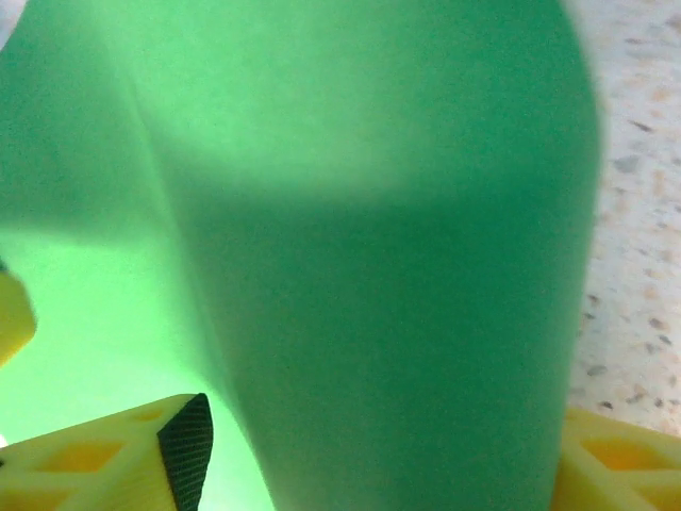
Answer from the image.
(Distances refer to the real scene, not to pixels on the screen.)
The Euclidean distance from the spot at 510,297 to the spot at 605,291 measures 0.019 m.
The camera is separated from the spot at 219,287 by 0.107 m.
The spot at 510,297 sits 0.090 m from the camera.
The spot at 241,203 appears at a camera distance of 0.101 m.
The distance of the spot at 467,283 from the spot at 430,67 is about 0.046 m.
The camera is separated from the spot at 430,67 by 0.085 m.
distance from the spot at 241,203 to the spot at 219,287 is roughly 0.023 m
